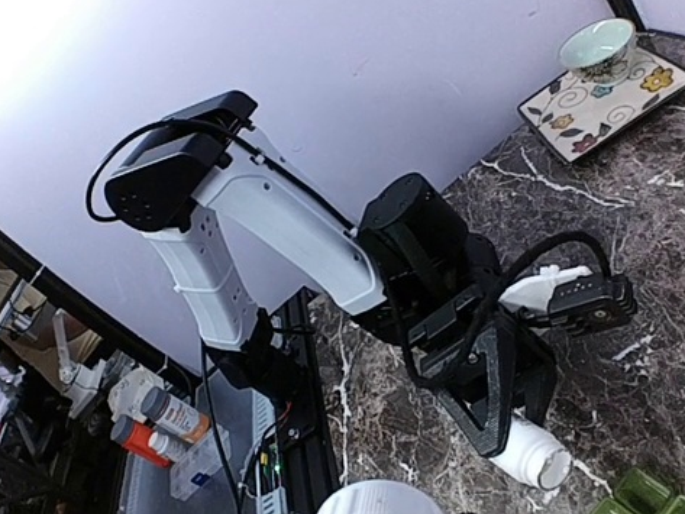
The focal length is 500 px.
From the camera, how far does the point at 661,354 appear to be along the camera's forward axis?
335 millimetres

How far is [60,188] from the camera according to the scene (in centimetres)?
68.5

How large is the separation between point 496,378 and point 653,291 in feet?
0.695

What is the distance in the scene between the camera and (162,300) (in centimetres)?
80.2

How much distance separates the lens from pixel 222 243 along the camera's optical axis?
49.0cm

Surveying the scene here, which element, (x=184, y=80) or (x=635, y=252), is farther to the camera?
(x=184, y=80)

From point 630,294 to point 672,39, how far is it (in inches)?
21.66

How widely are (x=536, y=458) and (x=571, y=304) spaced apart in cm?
9.7

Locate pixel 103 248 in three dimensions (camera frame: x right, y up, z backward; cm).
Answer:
(-38.7, 1.8, -74.2)

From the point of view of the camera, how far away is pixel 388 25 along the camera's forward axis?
66.1 centimetres

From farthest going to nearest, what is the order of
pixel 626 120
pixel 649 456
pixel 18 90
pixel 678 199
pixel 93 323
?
pixel 93 323
pixel 18 90
pixel 626 120
pixel 678 199
pixel 649 456

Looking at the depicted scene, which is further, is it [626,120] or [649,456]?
[626,120]

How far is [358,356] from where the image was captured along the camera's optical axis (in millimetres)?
614

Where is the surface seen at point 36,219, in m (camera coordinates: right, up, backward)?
(-0.492, 0.066, -0.696)

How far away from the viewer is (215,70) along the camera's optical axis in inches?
25.74

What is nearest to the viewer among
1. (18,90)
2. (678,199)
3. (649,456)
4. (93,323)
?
(649,456)

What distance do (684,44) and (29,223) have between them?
1.030 m

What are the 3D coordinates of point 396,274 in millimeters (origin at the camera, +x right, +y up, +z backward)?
(43, -14, -395)

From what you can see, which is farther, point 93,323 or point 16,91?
point 93,323

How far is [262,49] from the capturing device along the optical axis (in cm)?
65.2

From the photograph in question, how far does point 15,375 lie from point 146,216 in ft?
11.256

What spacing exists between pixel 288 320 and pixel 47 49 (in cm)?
56.8

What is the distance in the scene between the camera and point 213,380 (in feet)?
2.757
